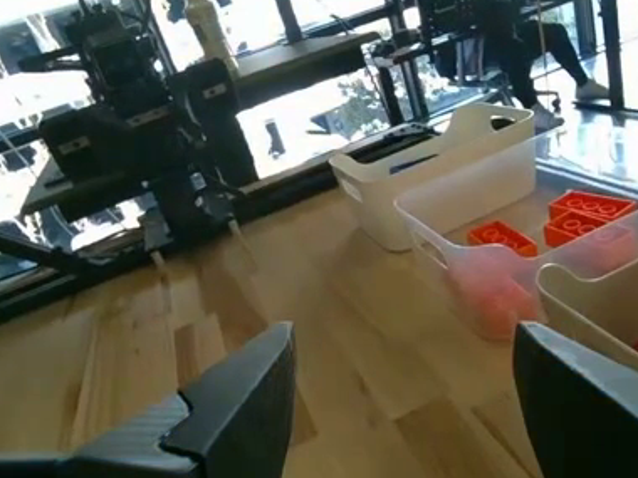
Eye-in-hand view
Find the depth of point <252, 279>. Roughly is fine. From the viewpoint of this photo, point <252, 279> is 23 inches away.
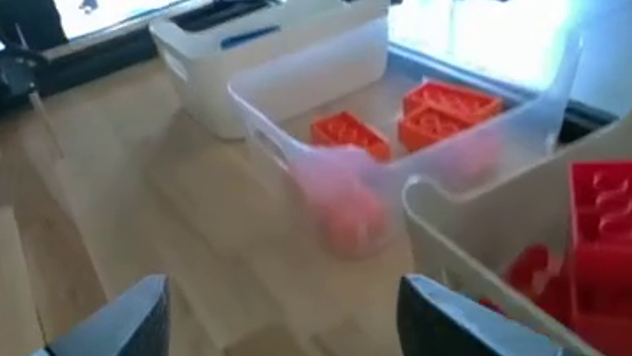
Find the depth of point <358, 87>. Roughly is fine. From the viewpoint of this photo, point <358, 87> is 21 inches away.
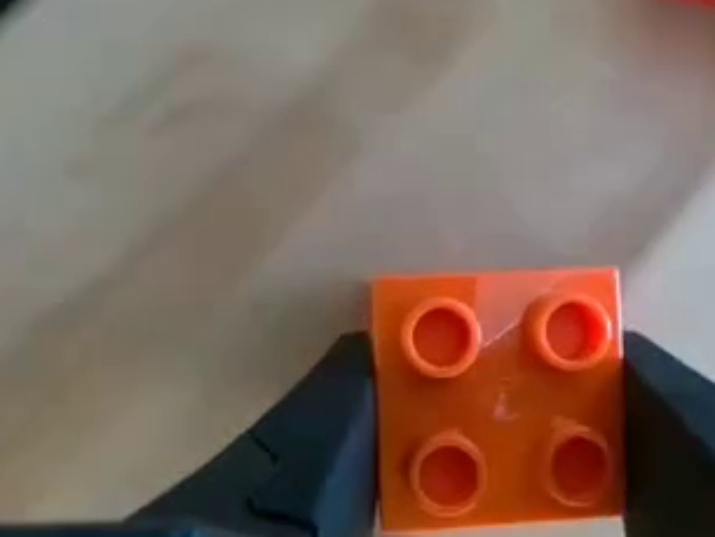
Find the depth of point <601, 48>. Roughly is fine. From the viewpoint of this photo, point <601, 48> is 4 inches away.
